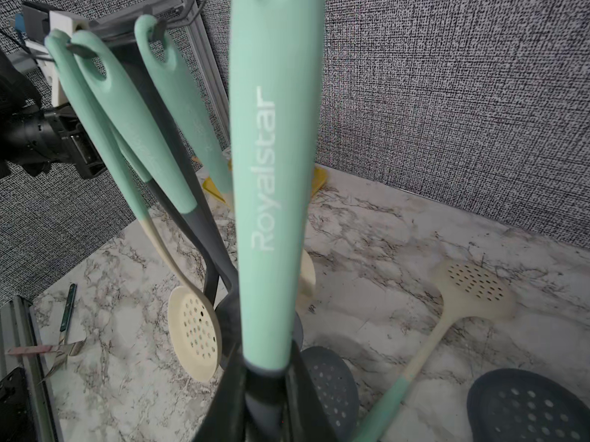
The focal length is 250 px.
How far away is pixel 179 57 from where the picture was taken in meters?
0.13

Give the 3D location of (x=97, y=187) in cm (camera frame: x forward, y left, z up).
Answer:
(62.4, 54.2, 8.5)

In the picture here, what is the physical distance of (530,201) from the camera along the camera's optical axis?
46.8 centimetres

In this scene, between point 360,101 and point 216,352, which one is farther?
point 360,101

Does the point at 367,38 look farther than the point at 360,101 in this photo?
No

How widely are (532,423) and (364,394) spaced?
0.554 feet

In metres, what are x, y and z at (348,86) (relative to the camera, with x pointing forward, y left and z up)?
(0.537, -0.109, 0.264)

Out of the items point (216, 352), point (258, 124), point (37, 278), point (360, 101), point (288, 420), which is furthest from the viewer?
point (37, 278)

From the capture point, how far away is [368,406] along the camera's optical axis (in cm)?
34.9

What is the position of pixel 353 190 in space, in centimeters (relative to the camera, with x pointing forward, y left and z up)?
(60.7, -13.2, 6.8)

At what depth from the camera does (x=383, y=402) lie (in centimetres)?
34.7

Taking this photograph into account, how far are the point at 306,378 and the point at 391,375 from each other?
0.36m

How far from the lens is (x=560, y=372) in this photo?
0.36 metres

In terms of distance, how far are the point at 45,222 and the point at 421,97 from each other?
877 millimetres

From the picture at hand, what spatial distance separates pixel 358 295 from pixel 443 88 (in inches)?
13.79

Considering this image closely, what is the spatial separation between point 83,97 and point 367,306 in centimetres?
43.1

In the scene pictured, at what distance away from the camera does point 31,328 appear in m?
0.50

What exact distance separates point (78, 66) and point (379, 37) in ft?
1.56

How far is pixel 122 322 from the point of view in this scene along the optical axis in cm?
47.1

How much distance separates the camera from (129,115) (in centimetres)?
12.1

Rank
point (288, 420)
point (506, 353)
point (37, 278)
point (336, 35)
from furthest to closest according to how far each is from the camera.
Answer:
1. point (37, 278)
2. point (336, 35)
3. point (506, 353)
4. point (288, 420)

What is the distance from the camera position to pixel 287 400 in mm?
70

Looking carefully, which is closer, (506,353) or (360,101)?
(506,353)
